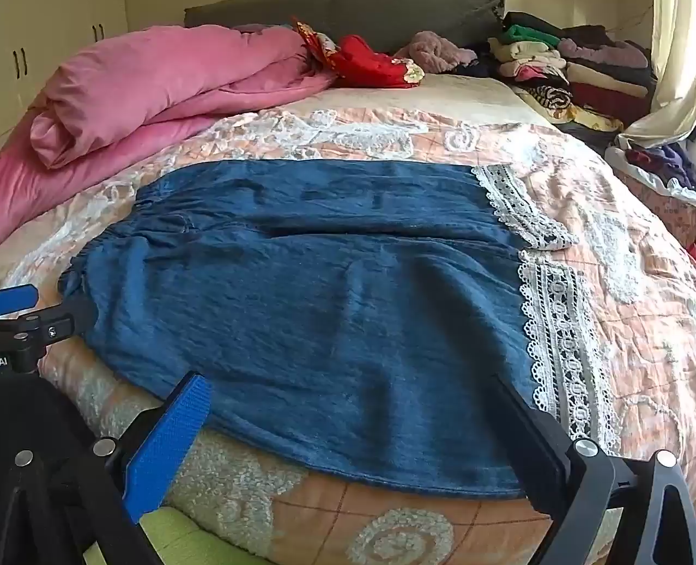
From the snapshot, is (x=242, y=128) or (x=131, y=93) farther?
(x=242, y=128)

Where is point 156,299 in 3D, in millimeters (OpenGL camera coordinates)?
(-166, -15, -257)

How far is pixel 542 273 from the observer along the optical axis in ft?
0.830

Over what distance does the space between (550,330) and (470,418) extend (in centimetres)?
9.7

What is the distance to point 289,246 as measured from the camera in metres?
0.290

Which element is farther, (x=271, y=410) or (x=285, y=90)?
(x=285, y=90)

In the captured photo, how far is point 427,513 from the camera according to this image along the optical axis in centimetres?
15.8

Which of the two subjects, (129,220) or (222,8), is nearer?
(129,220)

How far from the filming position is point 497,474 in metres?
0.157

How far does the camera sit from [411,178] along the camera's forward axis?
15.45 inches

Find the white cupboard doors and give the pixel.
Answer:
(22, 35)

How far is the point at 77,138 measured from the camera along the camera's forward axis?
40.1cm

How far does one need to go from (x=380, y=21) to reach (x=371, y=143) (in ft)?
5.558

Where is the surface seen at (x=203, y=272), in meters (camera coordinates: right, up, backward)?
(-0.127, 0.009, -0.276)

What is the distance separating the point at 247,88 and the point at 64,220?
58.8 cm

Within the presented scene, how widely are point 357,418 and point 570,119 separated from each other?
173.5cm

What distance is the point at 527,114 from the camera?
82.0cm

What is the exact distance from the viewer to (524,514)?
14.5 cm
